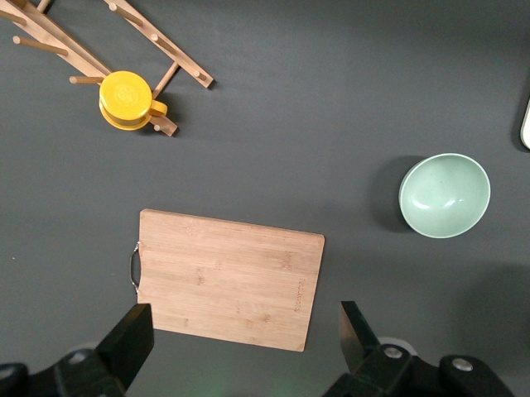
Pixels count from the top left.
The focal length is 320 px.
The nearer to the camera, of the yellow cup and the green bowl, is the yellow cup.
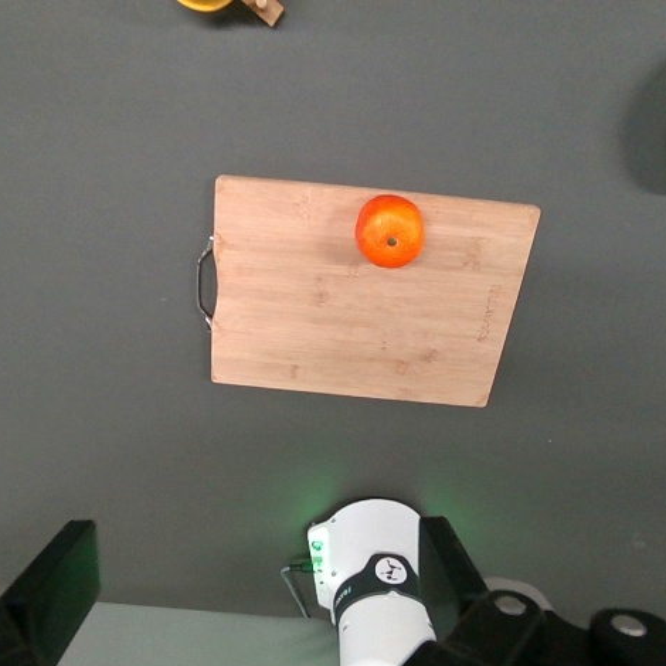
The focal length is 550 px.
The nearer to the camera, of the orange and the wooden cutting board, is the orange.
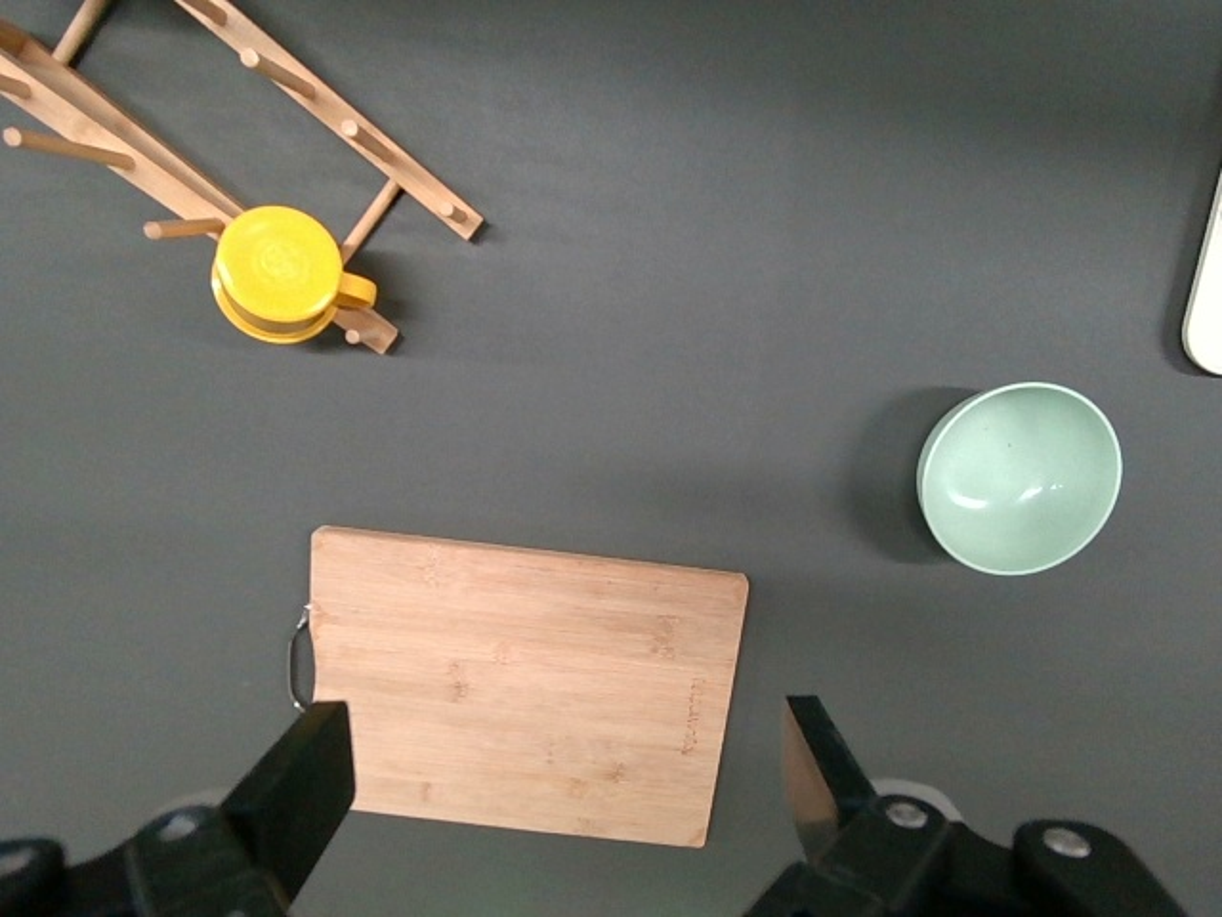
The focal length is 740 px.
The nearer to the camera, of the yellow cup and the green bowl, is the yellow cup.
